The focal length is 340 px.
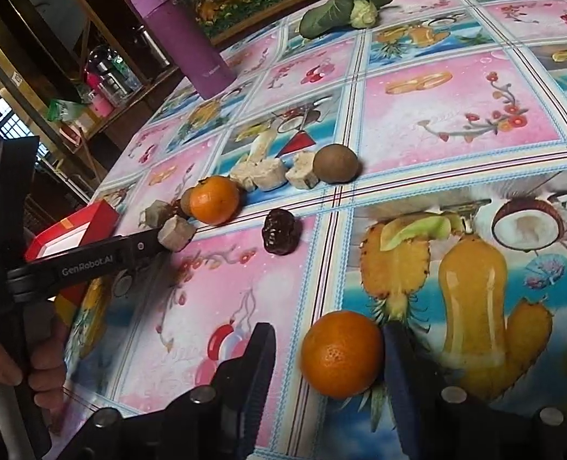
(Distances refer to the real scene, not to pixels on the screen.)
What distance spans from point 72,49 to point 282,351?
2.551 metres

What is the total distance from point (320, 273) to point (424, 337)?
62 millimetres

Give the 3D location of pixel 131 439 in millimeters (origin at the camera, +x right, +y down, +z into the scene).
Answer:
(-40, 50, 65)

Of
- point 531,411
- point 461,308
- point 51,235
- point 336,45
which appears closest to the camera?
point 531,411

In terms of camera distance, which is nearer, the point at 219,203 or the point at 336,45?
the point at 219,203

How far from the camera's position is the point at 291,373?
0.437 ft

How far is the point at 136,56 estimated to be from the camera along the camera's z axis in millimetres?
1428

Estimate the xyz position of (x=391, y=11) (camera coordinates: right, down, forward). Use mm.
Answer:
(140, -312, 381)

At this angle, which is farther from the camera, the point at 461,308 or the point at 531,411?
the point at 461,308

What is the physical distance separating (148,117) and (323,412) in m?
1.669

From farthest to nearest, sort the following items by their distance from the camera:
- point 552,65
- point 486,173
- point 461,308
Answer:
point 552,65, point 486,173, point 461,308

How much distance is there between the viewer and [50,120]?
1.608 meters

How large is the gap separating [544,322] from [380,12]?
1.524ft

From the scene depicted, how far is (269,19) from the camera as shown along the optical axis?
1148mm

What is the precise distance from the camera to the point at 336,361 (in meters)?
0.100

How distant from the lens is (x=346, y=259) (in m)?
0.157

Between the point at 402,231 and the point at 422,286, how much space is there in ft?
0.107

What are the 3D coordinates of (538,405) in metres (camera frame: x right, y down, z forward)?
(0.080, 0.056, 0.073)

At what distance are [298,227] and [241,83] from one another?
0.349 metres

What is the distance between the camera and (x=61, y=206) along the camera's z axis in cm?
328.8

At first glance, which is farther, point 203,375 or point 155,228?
point 155,228

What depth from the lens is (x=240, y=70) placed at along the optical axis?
1.682 ft

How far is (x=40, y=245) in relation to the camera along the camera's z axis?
470mm
